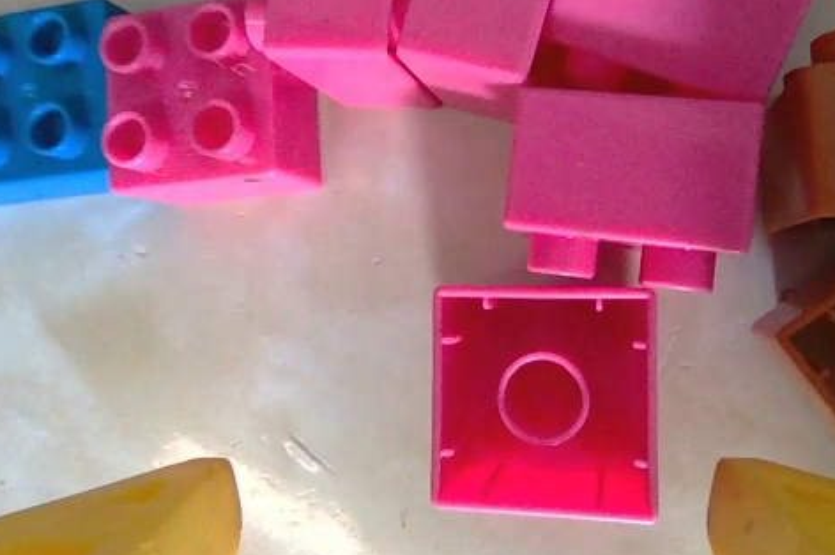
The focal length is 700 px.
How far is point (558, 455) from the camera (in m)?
0.098
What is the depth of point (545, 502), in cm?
9.6
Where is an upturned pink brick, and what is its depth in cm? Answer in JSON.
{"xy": [542, 403], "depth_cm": 10.0}
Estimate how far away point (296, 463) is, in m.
0.129
